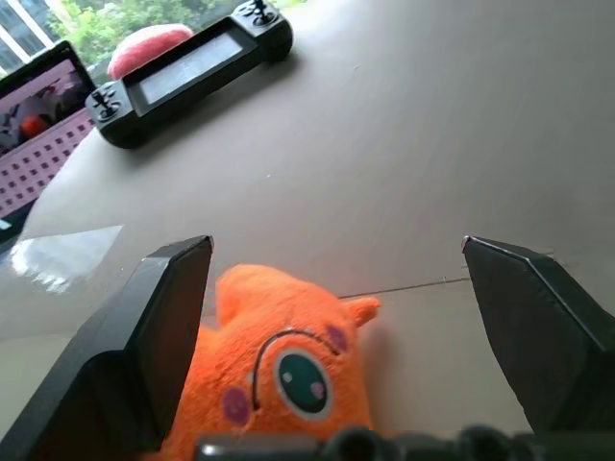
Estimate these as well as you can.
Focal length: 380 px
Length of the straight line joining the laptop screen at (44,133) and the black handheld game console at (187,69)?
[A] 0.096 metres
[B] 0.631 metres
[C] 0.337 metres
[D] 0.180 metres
C
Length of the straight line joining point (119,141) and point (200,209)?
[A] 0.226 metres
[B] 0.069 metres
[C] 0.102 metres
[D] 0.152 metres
D
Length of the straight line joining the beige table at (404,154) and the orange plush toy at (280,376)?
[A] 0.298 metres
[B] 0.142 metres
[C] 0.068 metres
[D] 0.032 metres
B
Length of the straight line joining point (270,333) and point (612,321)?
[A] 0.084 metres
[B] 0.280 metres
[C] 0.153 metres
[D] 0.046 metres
A
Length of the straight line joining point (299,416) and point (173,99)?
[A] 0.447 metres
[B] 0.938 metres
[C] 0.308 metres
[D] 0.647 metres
C
